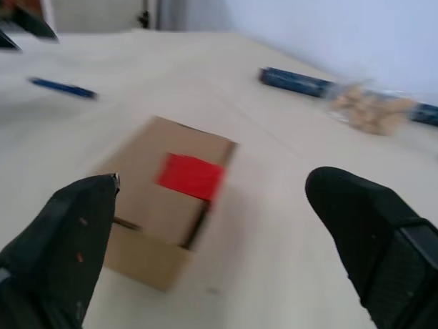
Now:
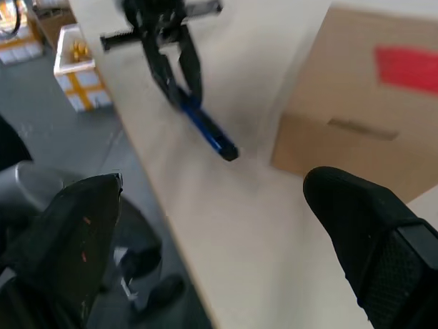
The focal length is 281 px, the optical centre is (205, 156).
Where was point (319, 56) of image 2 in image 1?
[141, 160]
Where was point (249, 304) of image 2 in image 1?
out of view
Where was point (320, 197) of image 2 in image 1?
on the gripper
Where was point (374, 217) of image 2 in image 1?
on the gripper
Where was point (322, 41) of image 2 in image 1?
[151, 148]
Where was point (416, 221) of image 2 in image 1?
on the gripper
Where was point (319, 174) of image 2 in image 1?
on the gripper
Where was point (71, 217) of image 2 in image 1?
on the gripper
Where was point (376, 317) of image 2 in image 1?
on the gripper
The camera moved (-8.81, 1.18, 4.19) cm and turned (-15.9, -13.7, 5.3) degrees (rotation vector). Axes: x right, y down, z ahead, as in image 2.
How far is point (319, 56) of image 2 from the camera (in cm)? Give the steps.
Same point in image 1: (141, 160)
Lens distortion: small
Corrected for the turn = (141, 160) rotated by (15.9, 13.7, -5.3) degrees = (206, 84)
Shift in x = 206 - 319 = -113 px
Pixels from centre = 206 - 205 = 1 px
Depth = (focal length · move right - pixels from centre · move ahead) / shift = (281 · (-8.81) - 1 · 4.19) / (-113) = (-2475.61 - 4.19) / (-113) = -2479.8 / (-113) = 21.9 cm
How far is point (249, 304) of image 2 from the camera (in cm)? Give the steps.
Same point in image 1: out of view, so can't triangulate
Depth by eye ≈ 17.6 cm
